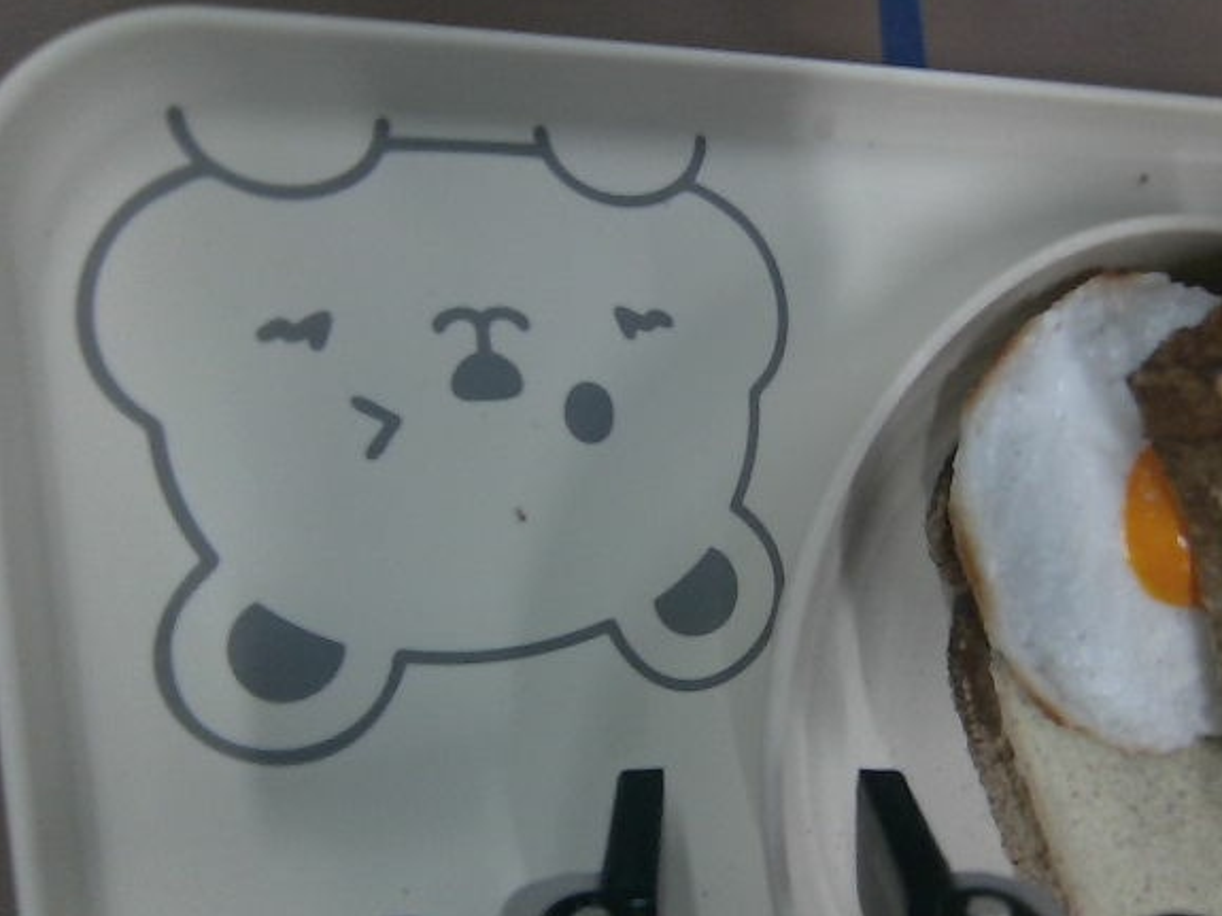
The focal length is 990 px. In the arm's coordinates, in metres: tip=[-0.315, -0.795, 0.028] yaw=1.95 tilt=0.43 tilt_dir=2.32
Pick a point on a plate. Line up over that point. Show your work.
Plate: pixel (840, 604)
Going straight down, the gripper lands at: (701, 796)
Gap right in the picture ≈ 0.027 m
Gap up in the picture ≈ 0.035 m
Picture right, in the arm's axes = (cos(yaw), sin(yaw)) = (cos(1.95), sin(1.95)) = (-0.370, 0.929)
Picture up, in the arm's axes = (-sin(yaw), cos(yaw)) = (-0.929, -0.370)
Move = gap right * picture right + gap up * picture up = 0.027 * (-0.370, 0.929) + 0.035 * (-0.929, -0.370) = (-0.043, 0.012) m
New position = tip + move = (-0.315, -0.795) + (-0.043, 0.012) = (-0.358, -0.783) m
Length of the move = sqrt((-0.043)^2 + 0.012^2) = 0.045 m
Already lined up (within 0.02 m)? 0.045 >= 0.02, so no
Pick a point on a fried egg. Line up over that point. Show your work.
Fried egg: pixel (1061, 540)
Going straight down, the gripper lands at: (701, 796)
Gap right in the picture ≈ 0.059 m
Gap up in the picture ≈ 0.045 m
Picture right, in the arm's axes = (cos(yaw), sin(yaw)) = (cos(1.95), sin(1.95)) = (-0.370, 0.929)
Picture up, in the arm's axes = (-sin(yaw), cos(yaw)) = (-0.929, -0.370)
Move = gap right * picture right + gap up * picture up = 0.059 * (-0.370, 0.929) + 0.045 * (-0.929, -0.370) = (-0.064, 0.038) m
New position = tip + move = (-0.315, -0.795) + (-0.064, 0.038) = (-0.379, -0.757) m
Length of the move = sqrt((-0.064)^2 + 0.038^2) = 0.074 m
Already lined up (within 0.02 m)? 0.074 >= 0.02, so no
